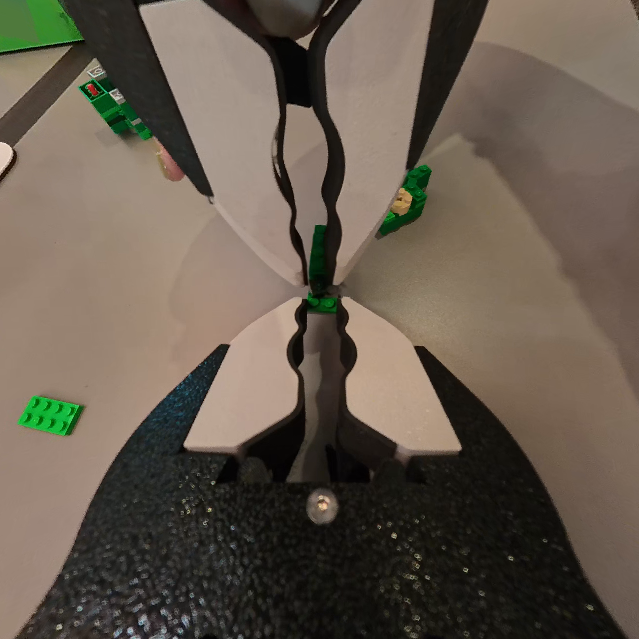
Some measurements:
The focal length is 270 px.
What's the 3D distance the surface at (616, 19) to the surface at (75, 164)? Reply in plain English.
My estimate is 52.3 cm.
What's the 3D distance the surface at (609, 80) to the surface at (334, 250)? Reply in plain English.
My estimate is 31.3 cm.
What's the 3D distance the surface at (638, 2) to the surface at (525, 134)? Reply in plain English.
My estimate is 25.8 cm.
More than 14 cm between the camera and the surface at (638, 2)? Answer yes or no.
yes
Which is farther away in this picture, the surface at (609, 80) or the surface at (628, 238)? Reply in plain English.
the surface at (609, 80)
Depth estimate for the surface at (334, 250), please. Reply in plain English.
Maybe 10.6 cm.
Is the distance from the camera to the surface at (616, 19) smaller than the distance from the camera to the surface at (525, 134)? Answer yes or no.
no
